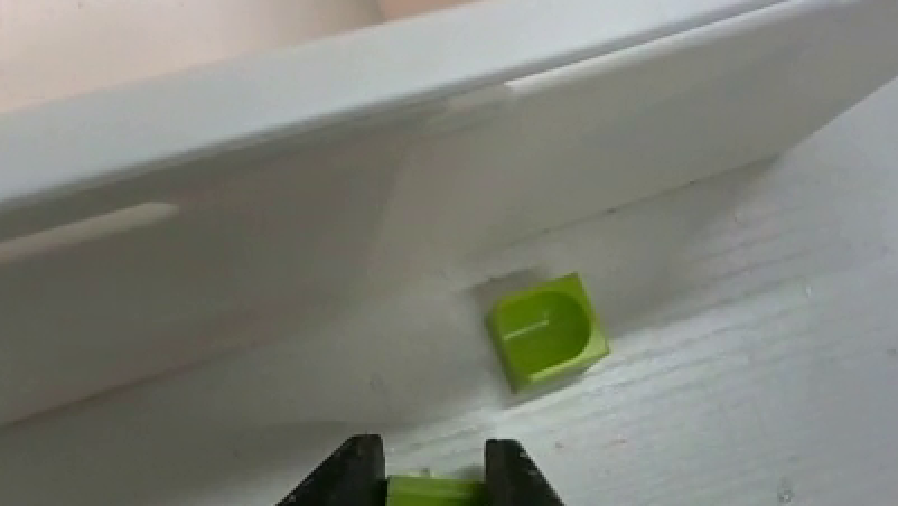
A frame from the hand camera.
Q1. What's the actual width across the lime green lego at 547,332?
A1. 0.018 m

